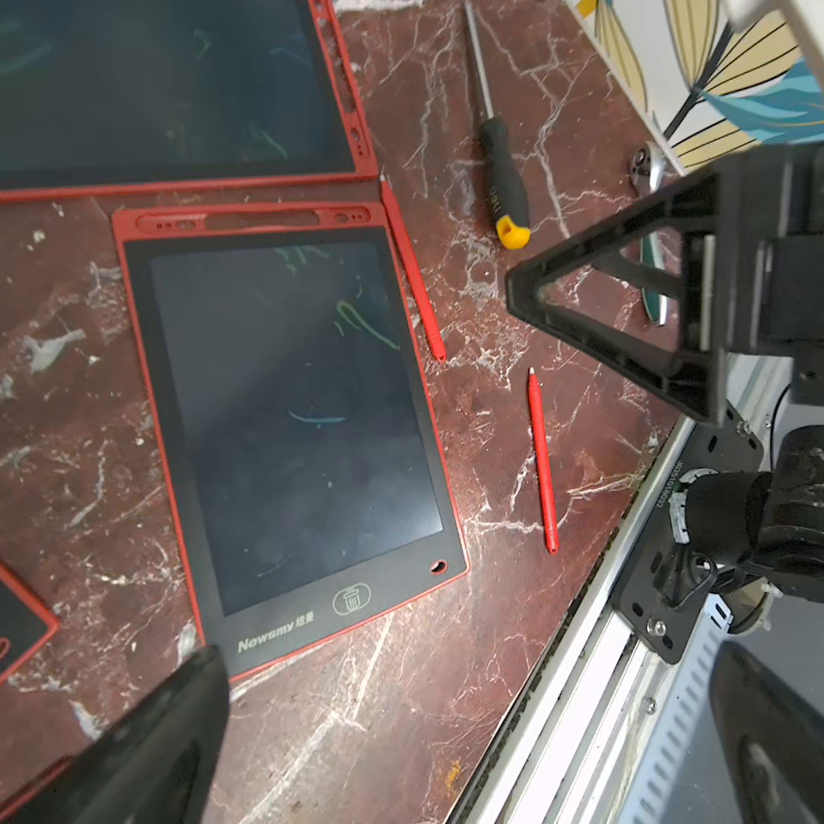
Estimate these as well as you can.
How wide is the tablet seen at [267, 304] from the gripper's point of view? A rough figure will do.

14 cm

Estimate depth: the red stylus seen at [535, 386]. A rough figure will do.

34 cm

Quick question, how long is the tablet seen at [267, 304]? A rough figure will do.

23 cm

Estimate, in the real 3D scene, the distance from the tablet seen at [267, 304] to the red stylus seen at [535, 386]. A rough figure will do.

18 cm

